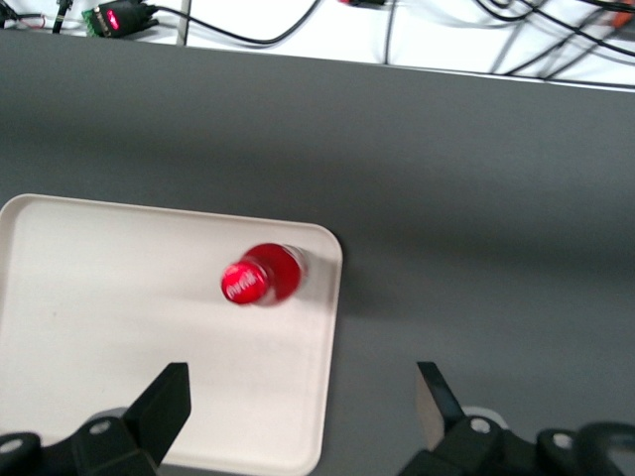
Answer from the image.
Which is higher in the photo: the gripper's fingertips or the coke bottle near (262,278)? The coke bottle near (262,278)
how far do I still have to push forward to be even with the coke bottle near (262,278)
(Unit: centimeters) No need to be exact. Approximately 8 cm
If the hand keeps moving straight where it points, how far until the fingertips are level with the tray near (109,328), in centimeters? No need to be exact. Approximately 25 cm
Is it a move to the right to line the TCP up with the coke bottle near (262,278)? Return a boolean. False
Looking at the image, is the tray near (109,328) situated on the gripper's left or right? Left
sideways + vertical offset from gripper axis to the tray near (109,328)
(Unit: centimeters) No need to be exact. Left by 22 cm, then down by 8 cm
